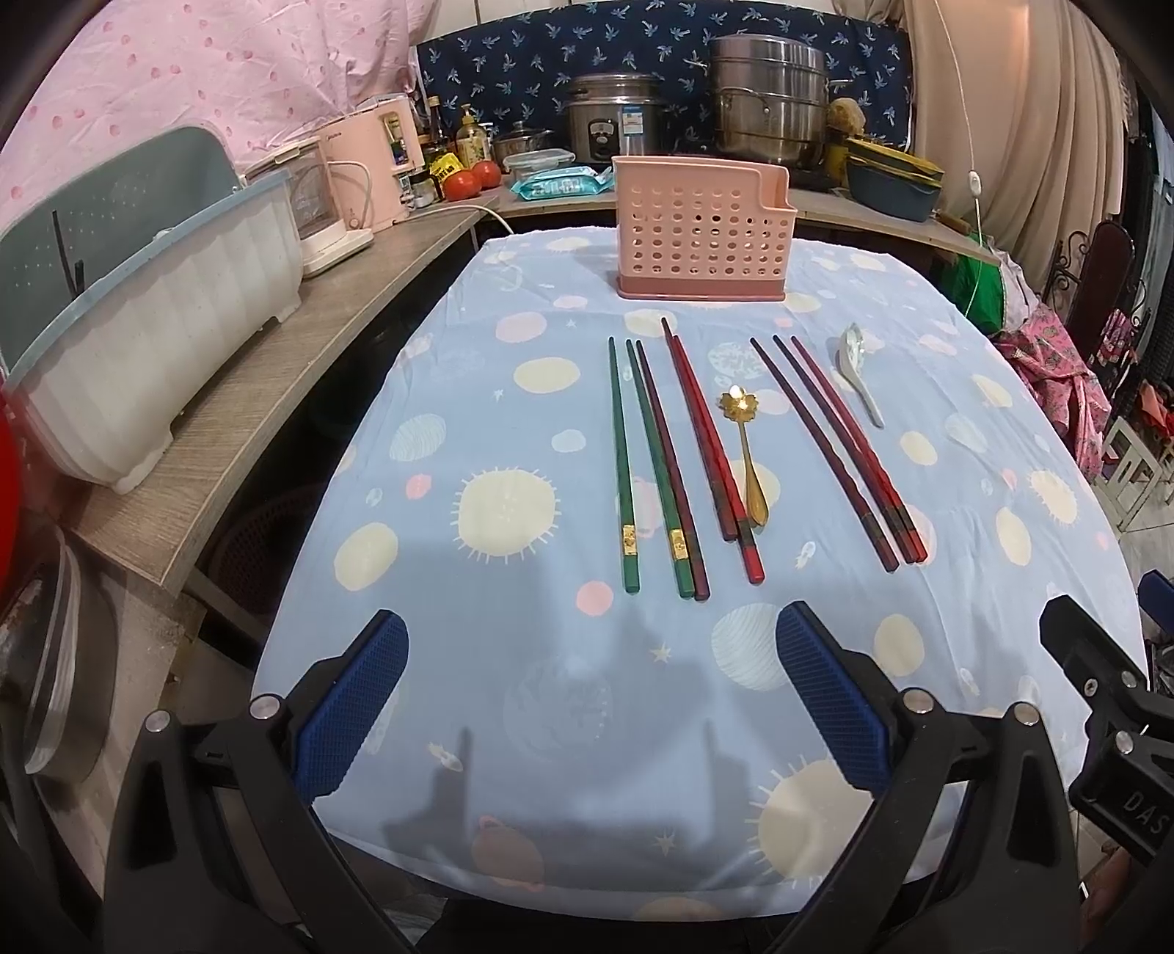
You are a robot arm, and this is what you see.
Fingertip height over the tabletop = 89 millimetres
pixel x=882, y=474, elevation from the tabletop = 0 millimetres
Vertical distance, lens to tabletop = 209 millimetres
